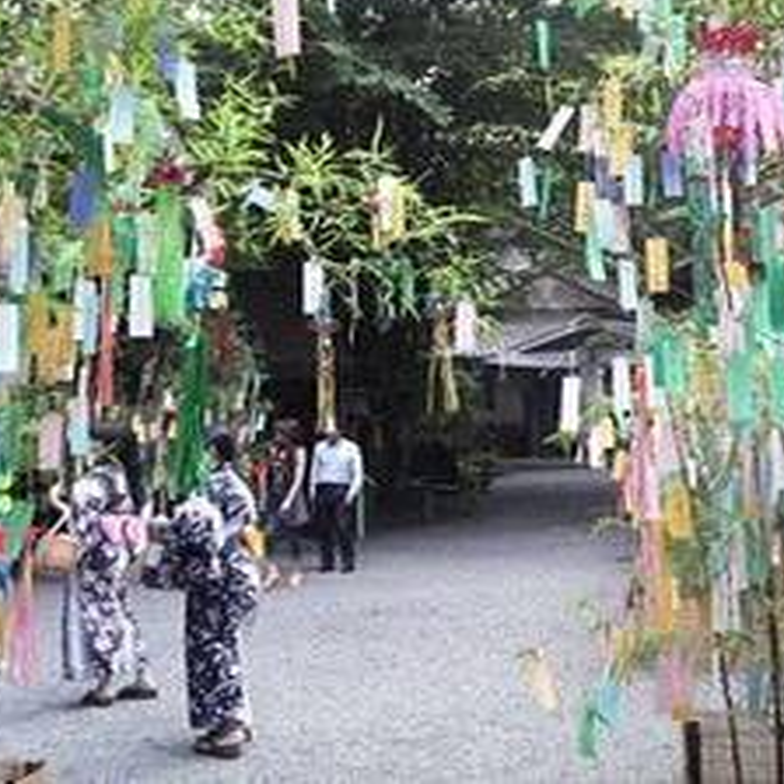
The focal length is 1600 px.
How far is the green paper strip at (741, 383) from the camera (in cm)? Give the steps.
Endpoints: (739, 350), (742, 425)
Actual span ≈ 18.6 cm
Span in pixels = √((742 − 739)² + (425 − 350)²) = 75 px
Distance from the camera = focal length × actual span / span in pixels = 1600 × 18.6 / 75 = 396.8 cm
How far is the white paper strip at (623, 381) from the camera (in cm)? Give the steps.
Endpoints: (621, 355), (622, 415)
Actual span ≈ 17.1 cm
Span in pixels = √((622 − 621)² + (415 − 355)²) = 60 px
Distance from the camera = focal length × actual span / span in pixels = 1600 × 17.1 / 60 = 456.0 cm
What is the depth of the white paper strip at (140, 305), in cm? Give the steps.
Endpoints: (141, 272), (140, 339)
Actual span ≈ 16.1 cm
Span in pixels = √((141 − 140)² + (339 − 272)²) = 67 px
Distance from the camera = focal length × actual span / span in pixels = 1600 × 16.1 / 67 = 384.5 cm
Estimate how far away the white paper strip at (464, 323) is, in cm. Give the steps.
Endpoints: (466, 297), (466, 356)
Actual span ≈ 17.0 cm
Span in pixels = 356 − 297 = 59 px
Distance from the camera = focal length × actual span / span in pixels = 1600 × 17.0 / 59 = 461.0 cm
